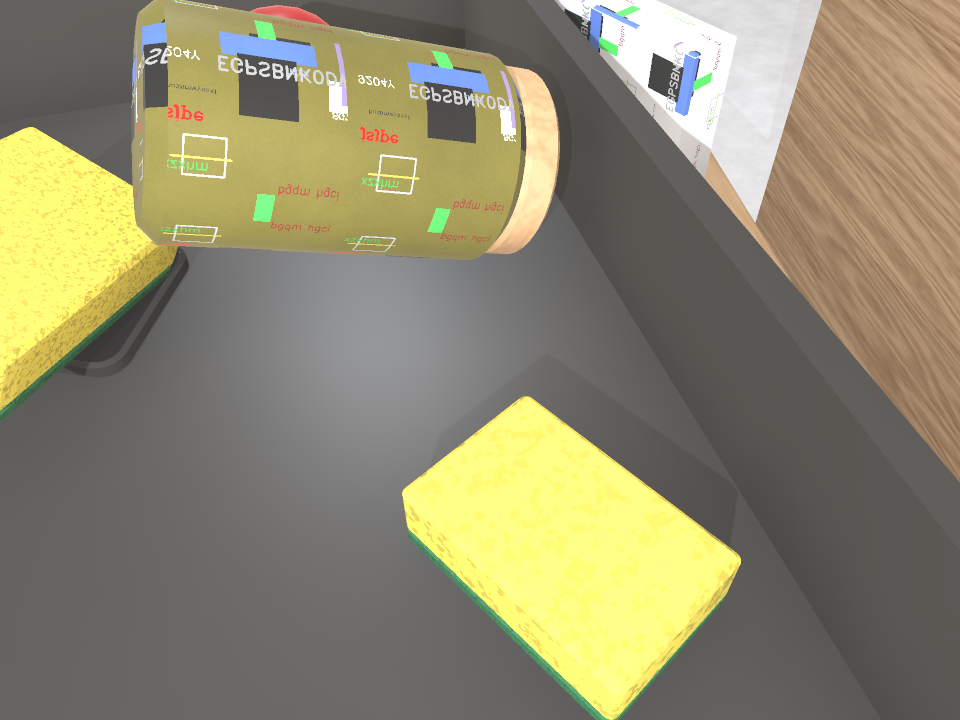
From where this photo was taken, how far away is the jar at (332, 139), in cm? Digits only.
26.9
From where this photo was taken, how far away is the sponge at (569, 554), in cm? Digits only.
23.0
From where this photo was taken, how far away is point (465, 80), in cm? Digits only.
29.4
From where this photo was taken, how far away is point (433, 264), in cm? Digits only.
35.6
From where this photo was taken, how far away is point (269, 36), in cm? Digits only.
26.6
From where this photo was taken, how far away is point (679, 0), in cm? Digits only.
190.2
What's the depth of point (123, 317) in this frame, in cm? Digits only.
32.4
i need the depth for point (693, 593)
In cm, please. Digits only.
22.2
